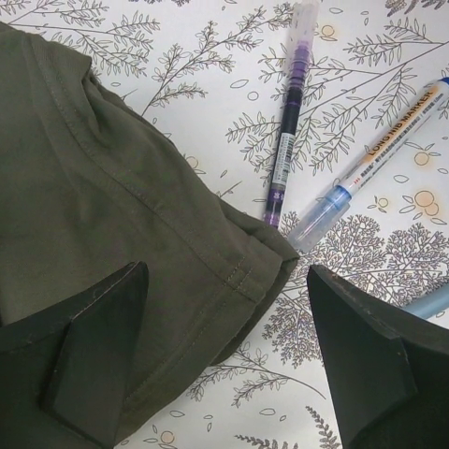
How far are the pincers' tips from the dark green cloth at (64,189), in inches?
Close to 4.0 in.
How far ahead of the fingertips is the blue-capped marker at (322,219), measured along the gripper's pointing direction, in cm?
Approx. 5.4 cm.
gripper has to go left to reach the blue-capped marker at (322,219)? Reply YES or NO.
NO.
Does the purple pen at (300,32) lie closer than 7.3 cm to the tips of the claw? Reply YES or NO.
NO.
